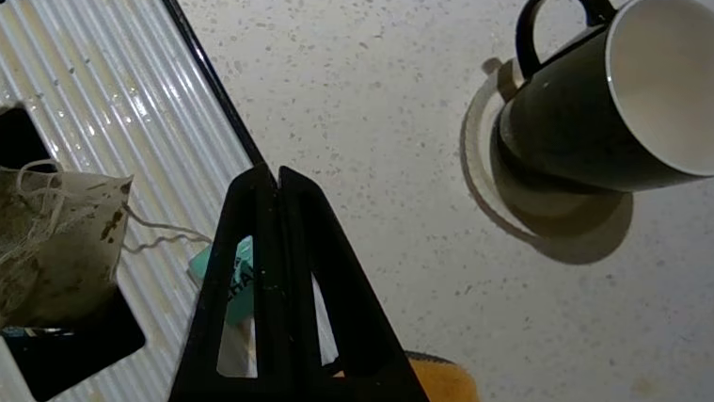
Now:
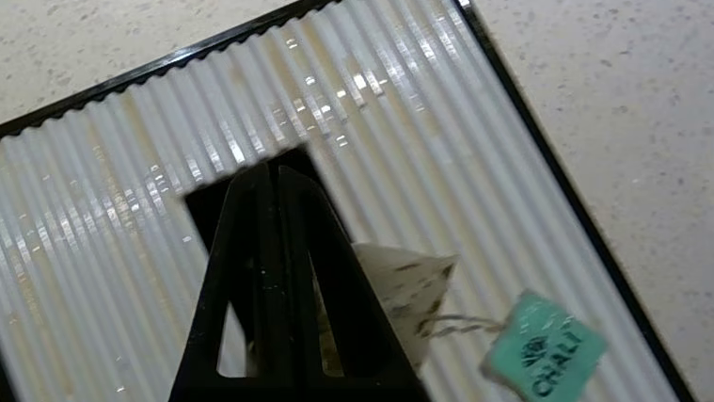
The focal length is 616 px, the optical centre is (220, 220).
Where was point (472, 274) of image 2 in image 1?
[162, 203]
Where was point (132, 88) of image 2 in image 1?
out of view
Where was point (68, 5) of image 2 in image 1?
out of view
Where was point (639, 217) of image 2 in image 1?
[390, 177]
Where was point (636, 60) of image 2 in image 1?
[387, 43]
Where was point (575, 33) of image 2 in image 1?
[337, 19]
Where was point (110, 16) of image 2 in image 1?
out of view
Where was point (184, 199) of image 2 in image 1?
out of view
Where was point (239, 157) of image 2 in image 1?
out of view
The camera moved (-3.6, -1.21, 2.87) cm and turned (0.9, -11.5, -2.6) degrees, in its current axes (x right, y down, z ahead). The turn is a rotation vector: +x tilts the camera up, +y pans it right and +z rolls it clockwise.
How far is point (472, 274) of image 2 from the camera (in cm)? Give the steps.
Same point in image 1: (162, 203)
Lens distortion: small
Corrected for the turn = (162, 203) rotated by (-0.9, 11.5, 2.6) degrees = (287, 213)
Parallax in x = 287 - 472 = -185 px
Pixels from centre = 287 - 220 = 67 px
Depth = (focal length * move right - pixels from centre * move ahead) / parallax = (616 * (-3.6) - 67 * 2.87) / (-185) = (-2217.6 - 192.29) / (-185) = -2409.89 / (-185) = 13.0 cm
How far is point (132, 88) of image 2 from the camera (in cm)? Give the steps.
Same point in image 1: out of view, so can't triangulate
Depth by eye: about 13.8 cm
